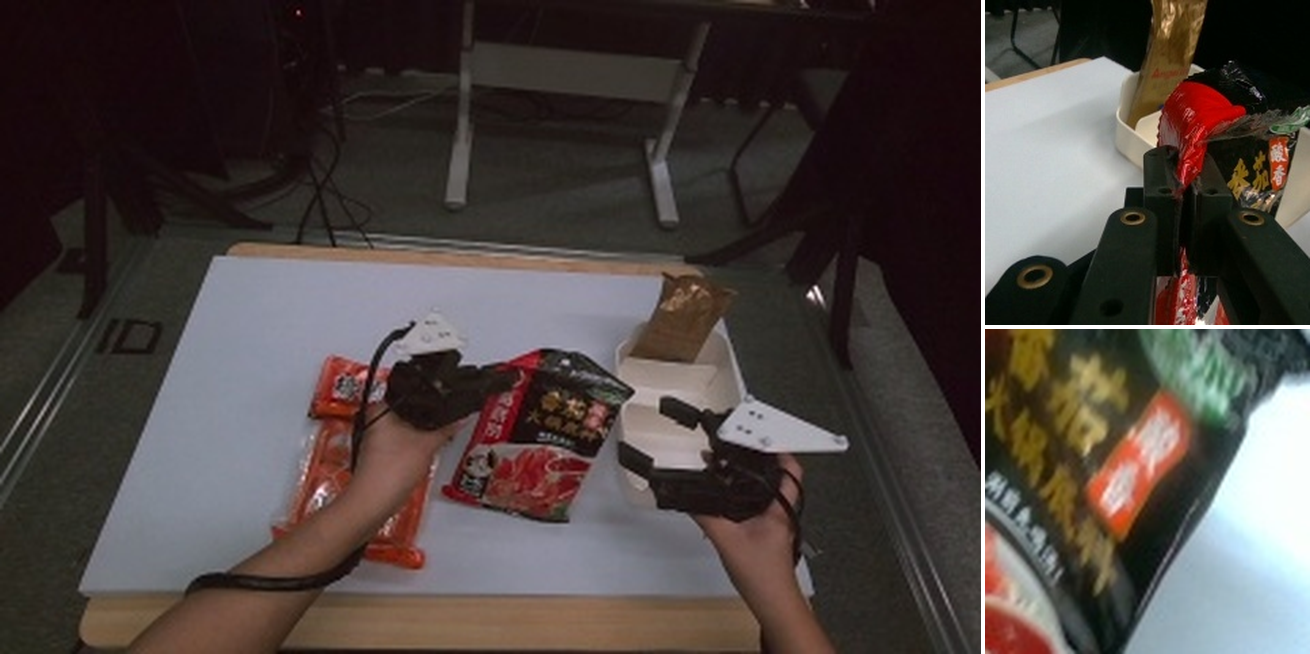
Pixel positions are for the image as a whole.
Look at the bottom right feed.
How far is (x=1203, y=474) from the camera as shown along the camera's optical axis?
15.1cm

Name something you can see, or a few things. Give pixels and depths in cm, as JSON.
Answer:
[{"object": "packet", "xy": [1097, 429], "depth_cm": 16.7}]

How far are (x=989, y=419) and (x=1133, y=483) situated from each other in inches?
2.09

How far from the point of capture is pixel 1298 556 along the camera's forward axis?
1.089 feet

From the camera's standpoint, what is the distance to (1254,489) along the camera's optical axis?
0.366 m

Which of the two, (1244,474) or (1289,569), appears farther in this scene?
(1244,474)

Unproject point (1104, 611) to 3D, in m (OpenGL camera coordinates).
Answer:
(-0.011, -0.029, -0.173)

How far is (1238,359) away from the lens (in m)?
0.142

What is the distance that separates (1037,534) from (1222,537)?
0.170 metres

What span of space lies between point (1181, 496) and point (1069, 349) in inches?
1.86

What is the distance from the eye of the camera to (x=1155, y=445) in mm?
158

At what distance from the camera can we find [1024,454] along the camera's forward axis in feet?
0.601

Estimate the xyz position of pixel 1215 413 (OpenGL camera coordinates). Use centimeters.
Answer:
(1.4, 1.7, -14.7)

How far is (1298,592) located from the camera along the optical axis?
12.49 inches

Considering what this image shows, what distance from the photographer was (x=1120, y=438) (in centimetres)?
16.3
